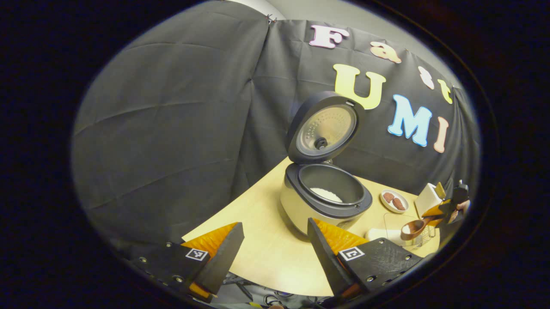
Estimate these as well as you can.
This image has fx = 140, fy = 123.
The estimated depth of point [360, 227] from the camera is 0.365m.
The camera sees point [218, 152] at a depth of 0.812m.
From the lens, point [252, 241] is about 0.309m away.
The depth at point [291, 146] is 0.382m.
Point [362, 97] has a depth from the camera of 0.631m.
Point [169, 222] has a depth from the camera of 0.565m.
